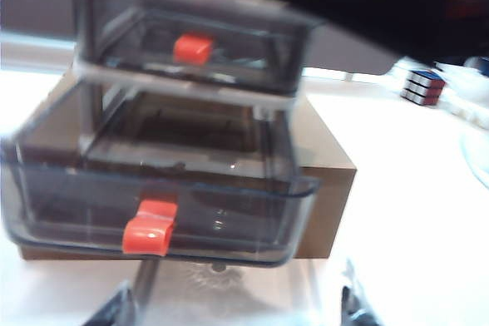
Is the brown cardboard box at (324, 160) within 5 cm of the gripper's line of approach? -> no
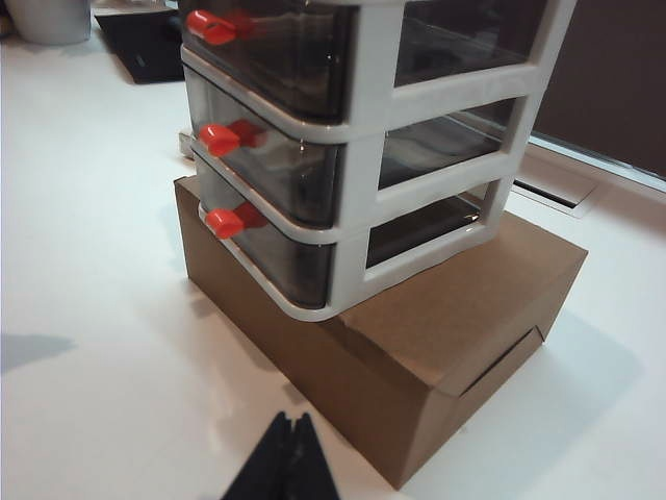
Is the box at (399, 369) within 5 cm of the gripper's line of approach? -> no
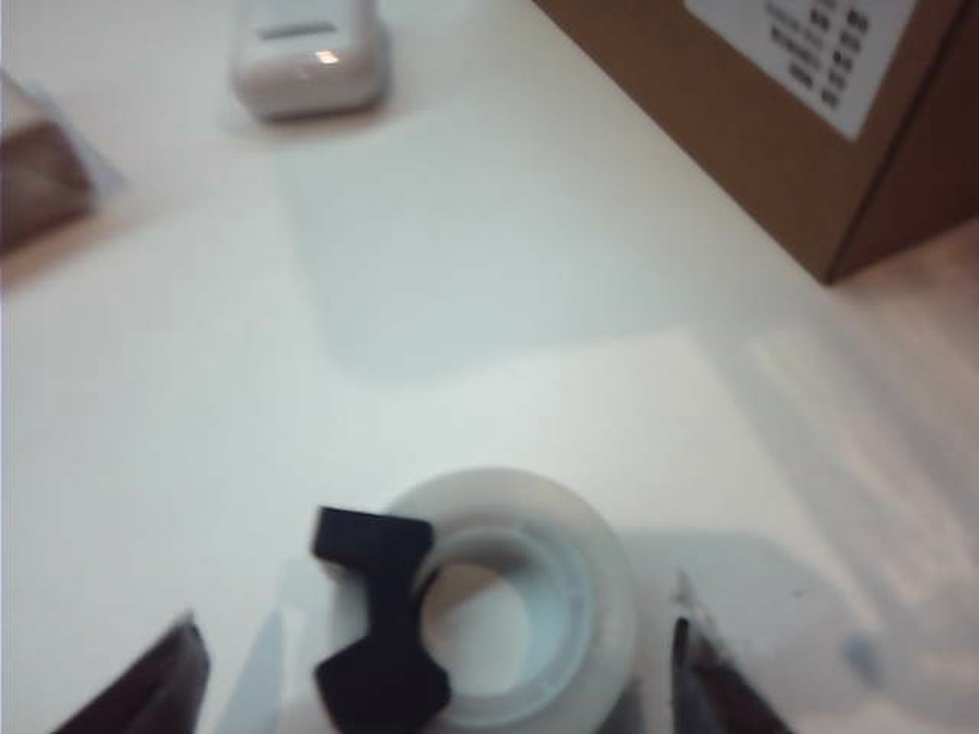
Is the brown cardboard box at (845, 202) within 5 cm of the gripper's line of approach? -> no
